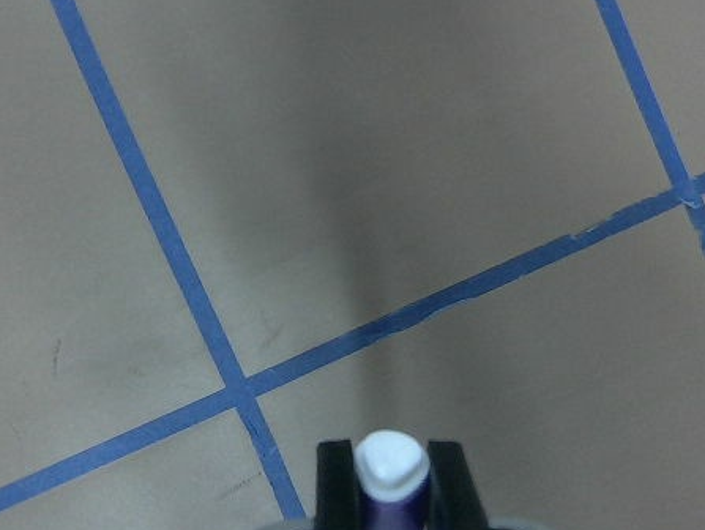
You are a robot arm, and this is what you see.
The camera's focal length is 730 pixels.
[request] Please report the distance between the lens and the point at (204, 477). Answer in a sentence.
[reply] It's 0.351 meters away.
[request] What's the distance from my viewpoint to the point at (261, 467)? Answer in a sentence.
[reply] It's 0.353 meters away.
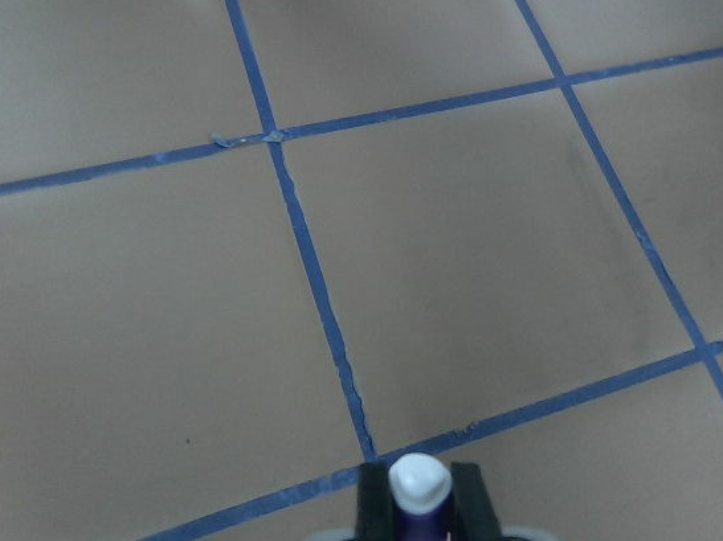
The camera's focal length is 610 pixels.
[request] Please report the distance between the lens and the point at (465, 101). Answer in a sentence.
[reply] It's 0.480 meters away.
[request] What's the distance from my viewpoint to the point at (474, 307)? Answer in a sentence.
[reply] It's 0.413 meters away.
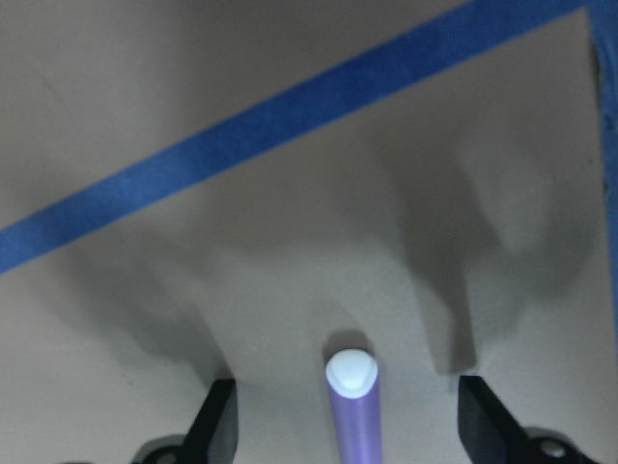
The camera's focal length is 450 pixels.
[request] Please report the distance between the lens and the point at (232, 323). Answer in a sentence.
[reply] It's 0.128 meters away.
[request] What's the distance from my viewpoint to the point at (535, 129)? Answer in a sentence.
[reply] It's 0.096 meters away.
